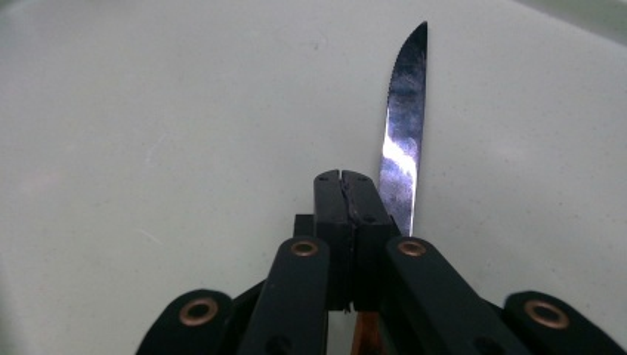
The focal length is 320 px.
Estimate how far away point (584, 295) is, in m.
0.095
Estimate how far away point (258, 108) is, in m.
0.149
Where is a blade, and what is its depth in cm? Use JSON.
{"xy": [405, 133], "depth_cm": 12.9}
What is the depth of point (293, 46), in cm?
16.4
